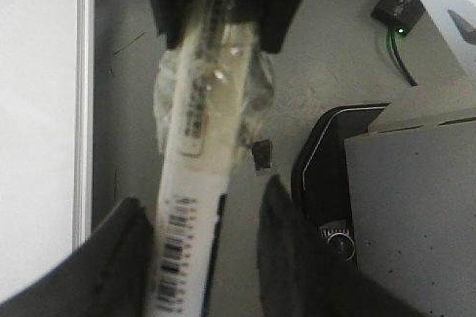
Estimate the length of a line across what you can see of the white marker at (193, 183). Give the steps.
True span ≈ 1.5 cm
Endpoints: (161, 178), (226, 190)
Apparent span = √((226 − 161)² + (190 − 178)²) = 66 px
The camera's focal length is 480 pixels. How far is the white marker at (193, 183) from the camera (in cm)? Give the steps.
Depth = focal length × true span ÷ apparent span = 480 × 1.5 ÷ 66 = 10.9 cm
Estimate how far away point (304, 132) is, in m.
1.087
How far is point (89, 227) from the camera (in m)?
0.407
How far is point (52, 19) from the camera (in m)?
0.407
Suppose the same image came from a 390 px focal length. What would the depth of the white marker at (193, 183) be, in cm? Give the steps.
Depth = focal length × true span ÷ apparent span = 390 × 1.5 ÷ 66 = 8.9 cm
